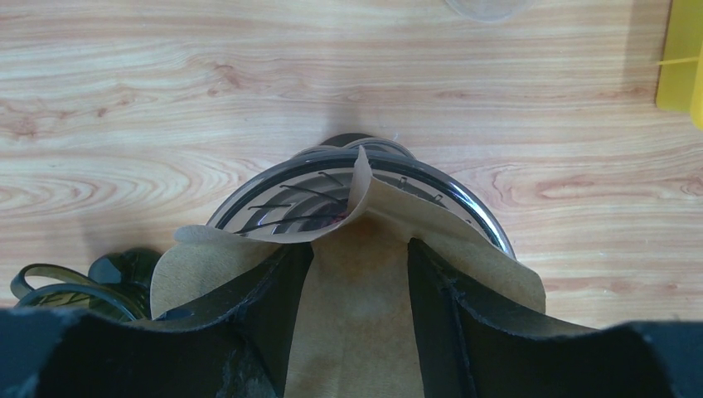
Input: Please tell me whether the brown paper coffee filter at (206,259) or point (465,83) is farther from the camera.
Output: Point (465,83) is further away.
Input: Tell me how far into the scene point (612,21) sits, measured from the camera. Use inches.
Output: About 10.9 in.
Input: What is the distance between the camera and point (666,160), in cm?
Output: The depth is 30.7 cm.
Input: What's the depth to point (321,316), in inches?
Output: It's roughly 5.7 in from the lens.
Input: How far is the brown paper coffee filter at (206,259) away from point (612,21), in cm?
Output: That's roughly 33.6 cm.
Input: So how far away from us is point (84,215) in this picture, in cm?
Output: Depth: 32.1 cm.
